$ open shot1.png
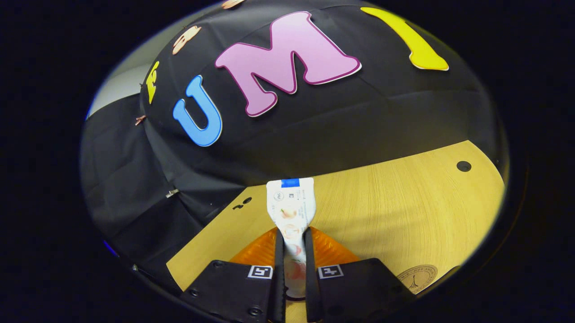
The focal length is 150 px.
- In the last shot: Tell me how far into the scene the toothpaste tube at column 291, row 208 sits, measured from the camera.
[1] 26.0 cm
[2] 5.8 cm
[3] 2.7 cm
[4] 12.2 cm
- 4
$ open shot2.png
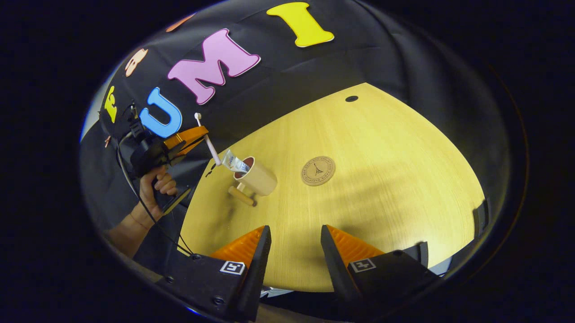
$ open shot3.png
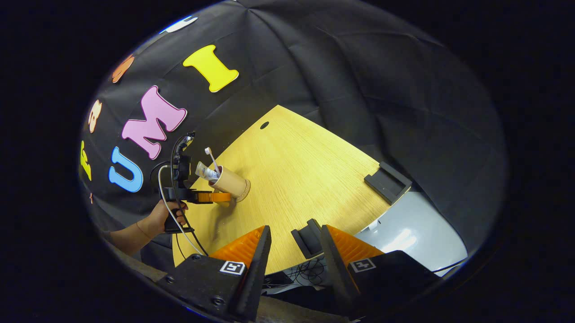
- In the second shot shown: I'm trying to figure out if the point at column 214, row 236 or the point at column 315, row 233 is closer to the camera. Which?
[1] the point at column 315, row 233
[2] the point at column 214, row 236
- 1
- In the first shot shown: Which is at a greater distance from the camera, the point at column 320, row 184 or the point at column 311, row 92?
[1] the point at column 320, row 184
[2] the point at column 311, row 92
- 1
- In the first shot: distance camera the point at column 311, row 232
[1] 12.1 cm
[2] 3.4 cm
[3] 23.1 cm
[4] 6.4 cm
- 1
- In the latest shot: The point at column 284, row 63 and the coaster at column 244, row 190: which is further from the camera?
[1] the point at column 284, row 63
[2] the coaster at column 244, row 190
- 1
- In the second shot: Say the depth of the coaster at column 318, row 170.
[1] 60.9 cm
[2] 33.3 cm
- 2
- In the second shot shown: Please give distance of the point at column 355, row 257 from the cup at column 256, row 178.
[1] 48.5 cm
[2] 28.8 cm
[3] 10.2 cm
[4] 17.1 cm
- 2
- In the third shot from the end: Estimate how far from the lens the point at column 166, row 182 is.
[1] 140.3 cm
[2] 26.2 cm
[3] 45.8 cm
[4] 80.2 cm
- 4
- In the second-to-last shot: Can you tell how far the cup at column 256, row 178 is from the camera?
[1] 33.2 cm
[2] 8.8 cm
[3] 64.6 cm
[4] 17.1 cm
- 1
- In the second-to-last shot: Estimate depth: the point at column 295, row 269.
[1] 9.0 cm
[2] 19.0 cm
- 2
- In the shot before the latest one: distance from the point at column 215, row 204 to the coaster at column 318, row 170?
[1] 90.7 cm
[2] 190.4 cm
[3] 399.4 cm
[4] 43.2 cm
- 4
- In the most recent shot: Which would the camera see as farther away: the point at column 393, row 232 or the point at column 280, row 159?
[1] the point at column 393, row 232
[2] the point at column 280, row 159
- 1
